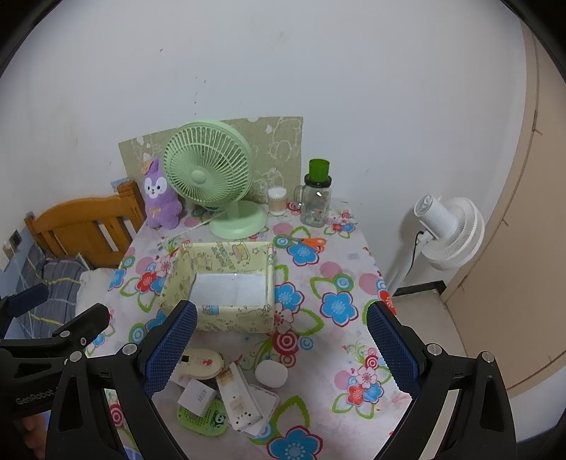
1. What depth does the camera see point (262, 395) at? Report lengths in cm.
~28.1 cm
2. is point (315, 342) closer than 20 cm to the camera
No
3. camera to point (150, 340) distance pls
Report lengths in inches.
~2.8 in
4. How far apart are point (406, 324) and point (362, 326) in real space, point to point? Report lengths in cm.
~101.0 cm
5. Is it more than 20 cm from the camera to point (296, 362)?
Yes
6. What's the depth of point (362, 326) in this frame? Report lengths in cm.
~39.3 cm
